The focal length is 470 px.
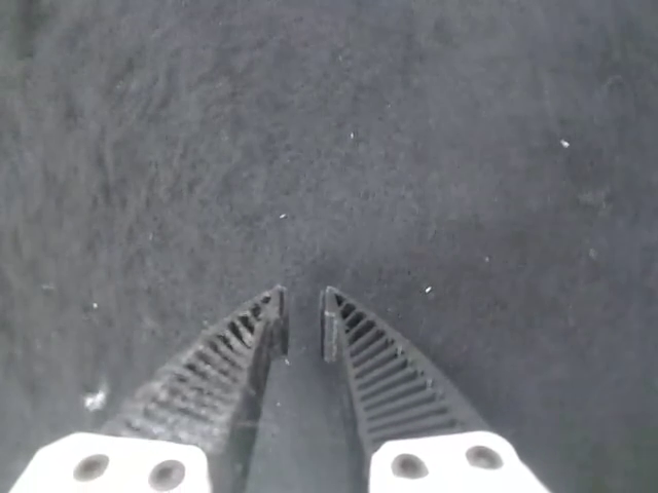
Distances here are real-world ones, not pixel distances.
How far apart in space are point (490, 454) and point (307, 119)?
0.357ft

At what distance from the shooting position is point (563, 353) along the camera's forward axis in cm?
13.4

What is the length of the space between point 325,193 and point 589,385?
0.09m

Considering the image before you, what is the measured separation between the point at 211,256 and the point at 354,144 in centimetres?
5.6

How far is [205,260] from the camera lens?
0.14 m

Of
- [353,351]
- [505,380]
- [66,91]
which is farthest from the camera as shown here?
[66,91]

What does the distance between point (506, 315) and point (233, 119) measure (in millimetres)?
104

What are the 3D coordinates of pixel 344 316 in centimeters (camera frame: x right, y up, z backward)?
(0.6, -2.0, -11.9)

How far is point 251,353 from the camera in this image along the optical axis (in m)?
0.10

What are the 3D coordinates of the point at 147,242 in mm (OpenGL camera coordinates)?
(-57, -1, -152)

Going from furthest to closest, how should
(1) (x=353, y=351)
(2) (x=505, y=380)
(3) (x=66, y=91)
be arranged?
(3) (x=66, y=91) > (2) (x=505, y=380) > (1) (x=353, y=351)

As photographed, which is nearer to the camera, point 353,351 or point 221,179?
point 353,351

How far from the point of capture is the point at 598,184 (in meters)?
0.14

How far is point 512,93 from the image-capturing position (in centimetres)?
14.5

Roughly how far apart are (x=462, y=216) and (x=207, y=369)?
0.277 feet

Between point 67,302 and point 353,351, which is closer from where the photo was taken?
point 353,351

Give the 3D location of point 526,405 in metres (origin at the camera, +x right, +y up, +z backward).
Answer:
(0.058, -0.048, -0.135)

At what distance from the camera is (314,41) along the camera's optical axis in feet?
0.49

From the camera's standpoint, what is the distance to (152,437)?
0.08 metres

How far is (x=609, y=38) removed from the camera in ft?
0.47

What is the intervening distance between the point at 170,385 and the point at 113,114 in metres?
0.10

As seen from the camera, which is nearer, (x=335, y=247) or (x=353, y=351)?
(x=353, y=351)

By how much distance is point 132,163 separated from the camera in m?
0.15
